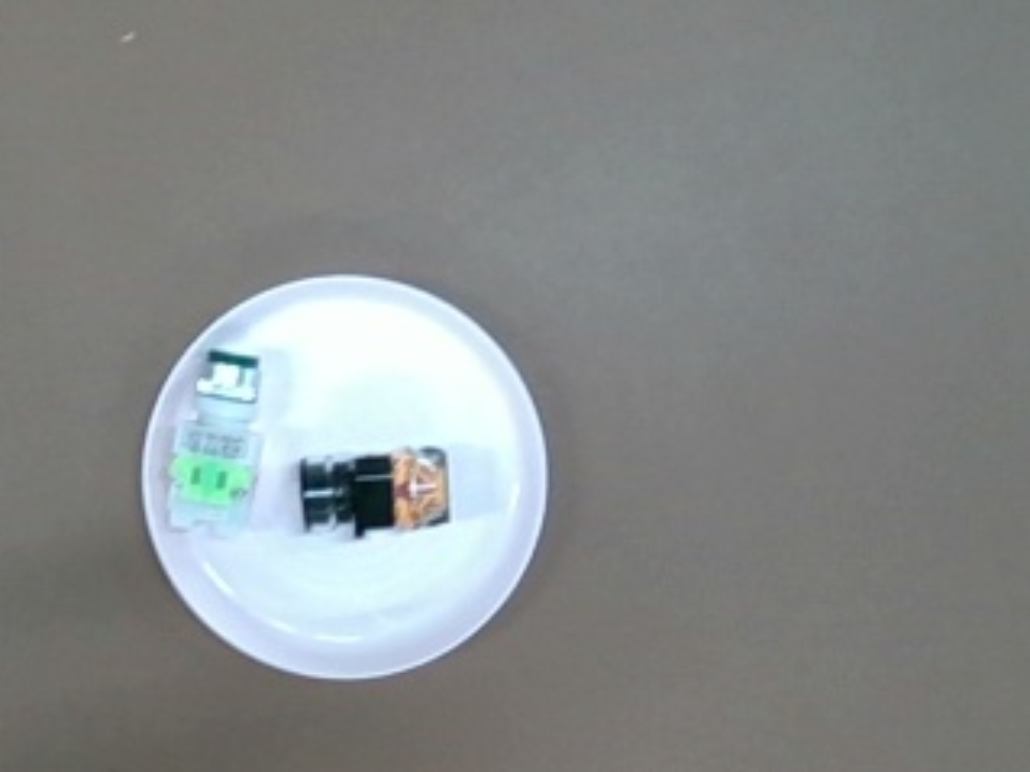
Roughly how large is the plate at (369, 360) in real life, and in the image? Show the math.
Actual span ≈ 18.4 cm
Edge pixels: (143, 476), (544, 476)
Span in pixels = 544 - 143 = 401 px
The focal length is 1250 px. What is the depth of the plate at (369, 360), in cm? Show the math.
Distance from the camera = focal length · actual span / span in pixels = 1250 · 18.4 / 401 = 57.4 cm
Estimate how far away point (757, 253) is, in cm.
56.5
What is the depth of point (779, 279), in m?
0.567
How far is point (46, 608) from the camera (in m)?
0.605
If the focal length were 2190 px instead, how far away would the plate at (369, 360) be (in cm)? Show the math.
Distance from the camera = focal length · actual span / span in pixels = 2190 · 18.4 / 401 = 100.5 cm
